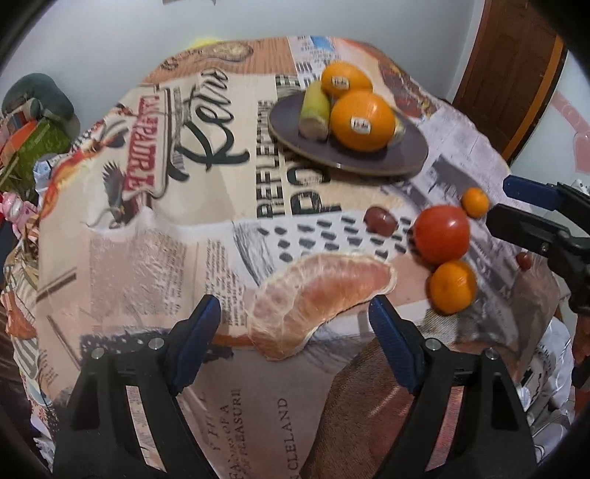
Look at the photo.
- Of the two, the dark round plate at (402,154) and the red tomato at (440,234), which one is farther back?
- the dark round plate
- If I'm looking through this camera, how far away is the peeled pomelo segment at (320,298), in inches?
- 5.1 inches
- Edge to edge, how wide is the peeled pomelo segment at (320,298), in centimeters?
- 4.2 centimeters
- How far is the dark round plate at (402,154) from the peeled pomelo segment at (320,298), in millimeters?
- 197 millimeters
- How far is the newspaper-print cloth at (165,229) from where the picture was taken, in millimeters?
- 157 millimeters
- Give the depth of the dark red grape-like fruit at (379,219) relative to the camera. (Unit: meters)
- 0.168 meters
